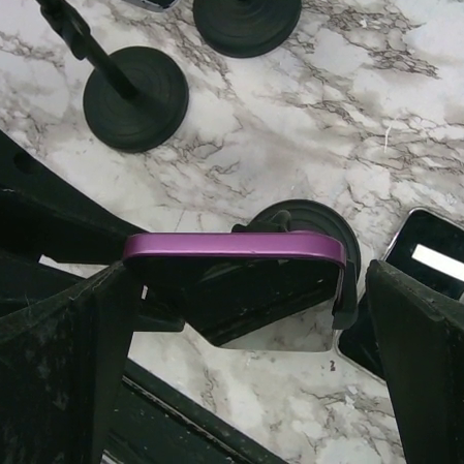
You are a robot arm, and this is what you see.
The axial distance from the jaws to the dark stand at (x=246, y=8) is 34 cm.
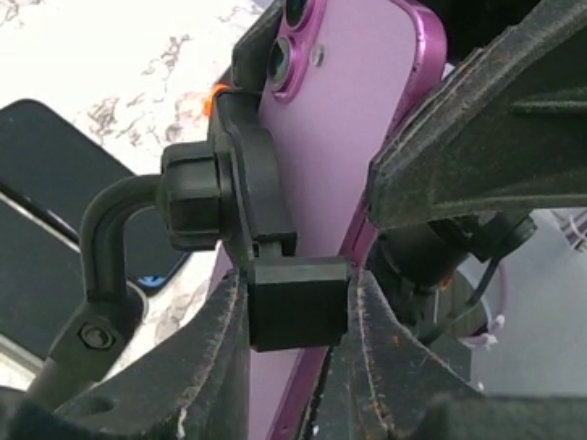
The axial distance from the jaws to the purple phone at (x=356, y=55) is 4 cm.
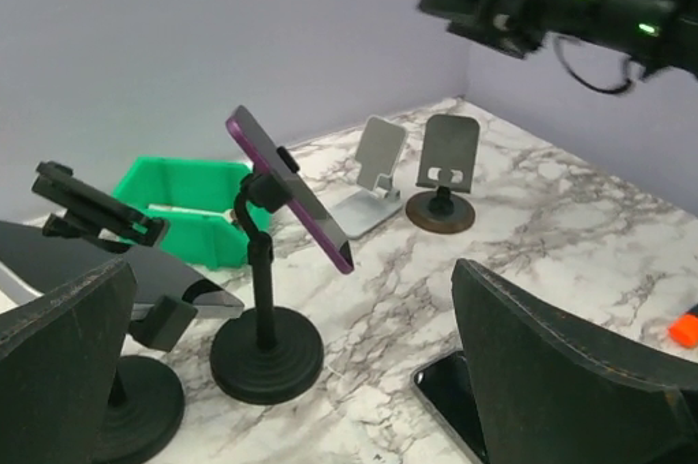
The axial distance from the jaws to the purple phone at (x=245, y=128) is 20 cm.
